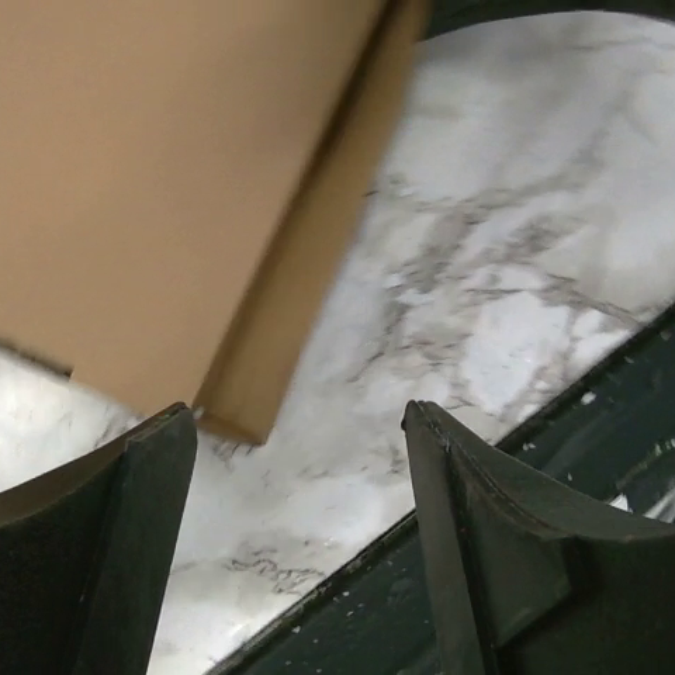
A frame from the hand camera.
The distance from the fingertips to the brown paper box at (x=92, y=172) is 11 cm.
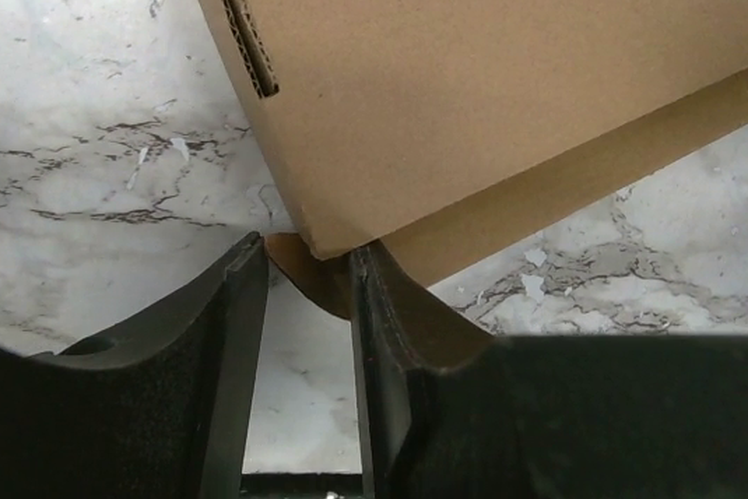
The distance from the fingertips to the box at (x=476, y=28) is 7 cm.
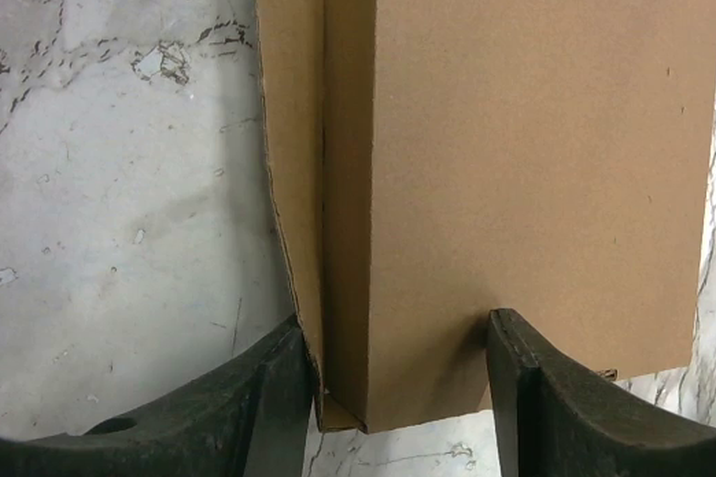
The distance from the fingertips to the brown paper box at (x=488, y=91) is 6 cm.
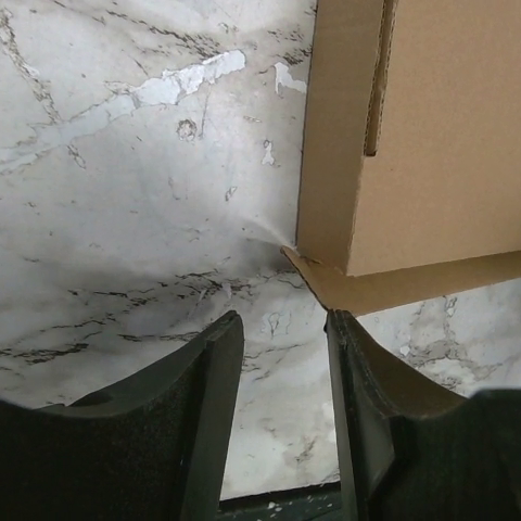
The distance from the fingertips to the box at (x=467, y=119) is 10 cm.
